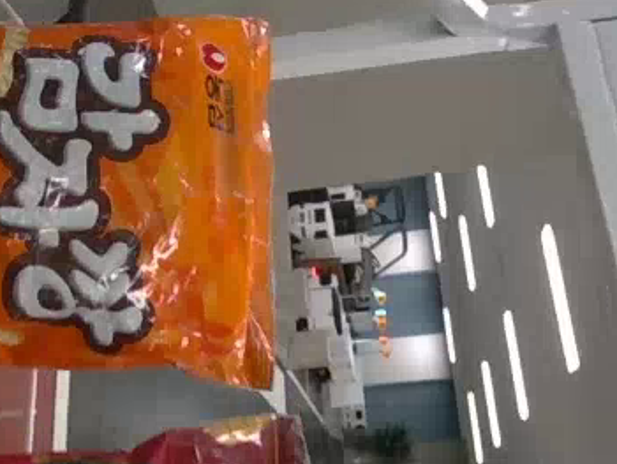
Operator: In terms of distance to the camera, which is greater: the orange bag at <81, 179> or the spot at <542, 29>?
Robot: spot at <542, 29>
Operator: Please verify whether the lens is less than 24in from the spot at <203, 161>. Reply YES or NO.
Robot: YES.
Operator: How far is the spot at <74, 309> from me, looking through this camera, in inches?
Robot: 10.3
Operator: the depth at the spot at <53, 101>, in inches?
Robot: 10.6
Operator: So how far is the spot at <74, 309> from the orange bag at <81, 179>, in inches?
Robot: 2.0
